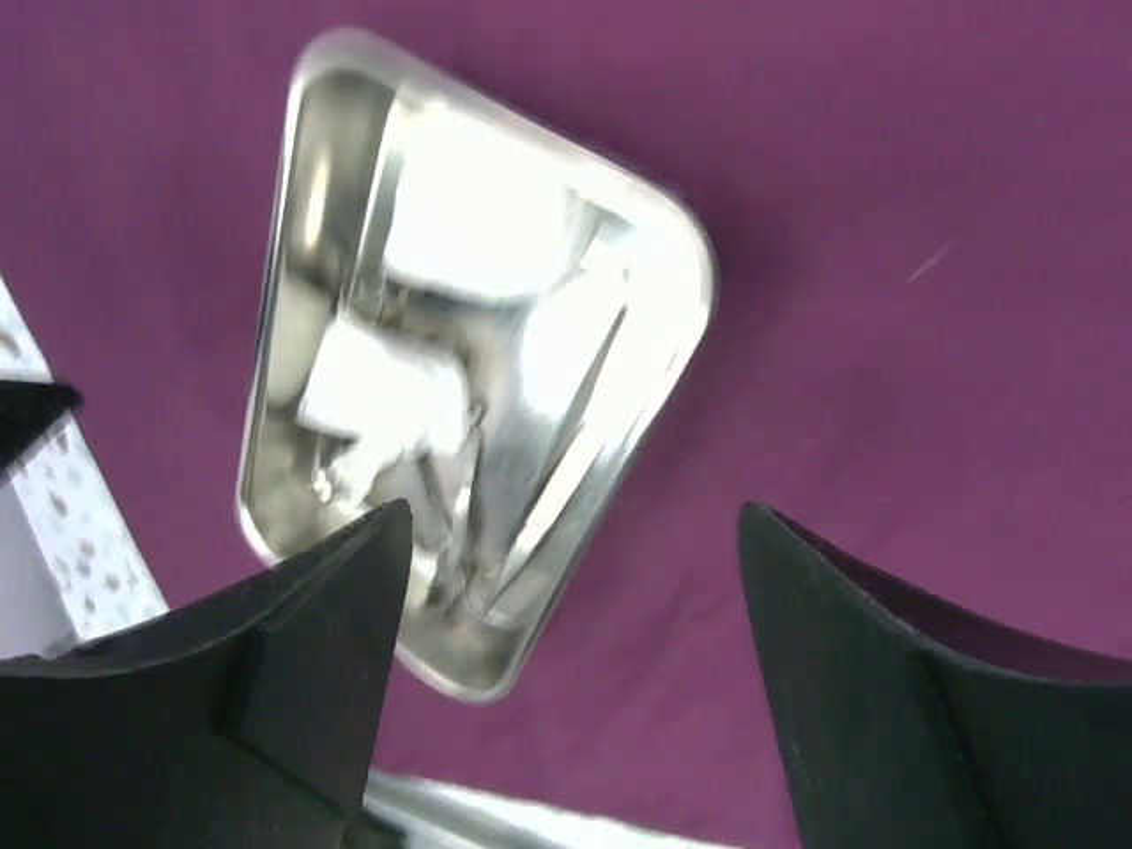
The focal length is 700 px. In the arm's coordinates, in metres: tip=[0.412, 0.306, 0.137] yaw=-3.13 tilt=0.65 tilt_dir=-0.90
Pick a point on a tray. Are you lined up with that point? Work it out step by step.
Tray: pixel (683, 267)
Spot straight below the gripper: (716, 373)
Offset right in the image ≈ -0.013 m
Offset up in the image ≈ 0.036 m
Image right, in the arm's axes = (cos(yaw), sin(yaw)) = (cos(-3.13), sin(-3.13)) = (-1.000, -0.012)
Image up, in the arm's axes = (-sin(yaw), cos(yaw)) = (0.012, -1.000)
Move = offset right × image right + offset up × image up = -0.013 × (-1.000, -0.012) + 0.036 × (0.012, -1.000) = (0.013, -0.036) m
New position = tip + move = (0.412, 0.306) + (0.013, -0.036) = (0.425, 0.270) m
Distance to move = √(0.013² + (-0.036)²) = 0.038 m
Lined up (within 0.02 m)? 0.038 ≥ 0.02, so no
